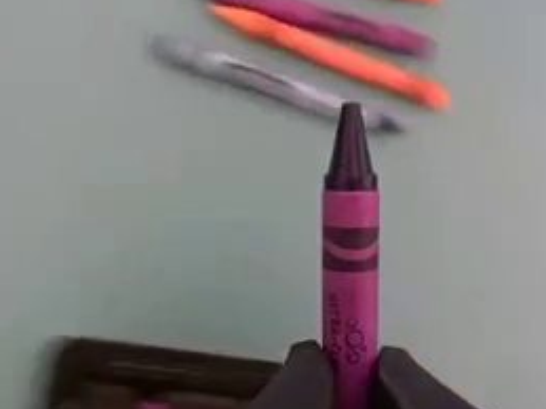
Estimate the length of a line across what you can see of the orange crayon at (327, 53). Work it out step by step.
Physical size ≈ 10.3 cm
Endpoints: (209, 7), (447, 100)
Size in the image = √((447 − 209)² + (100 − 7)²) = 256 px
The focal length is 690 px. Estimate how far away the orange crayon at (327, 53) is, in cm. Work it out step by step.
Distance = focal length × physical size / size in the image = 690 × 10.3 / 256 = 27.8 cm
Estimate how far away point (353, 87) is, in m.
0.272
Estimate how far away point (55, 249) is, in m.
0.232
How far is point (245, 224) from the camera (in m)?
0.256
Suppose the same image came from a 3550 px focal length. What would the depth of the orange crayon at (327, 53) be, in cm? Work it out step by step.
Distance = focal length × physical size / size in the image = 3550 × 10.3 / 256 = 142.8 cm
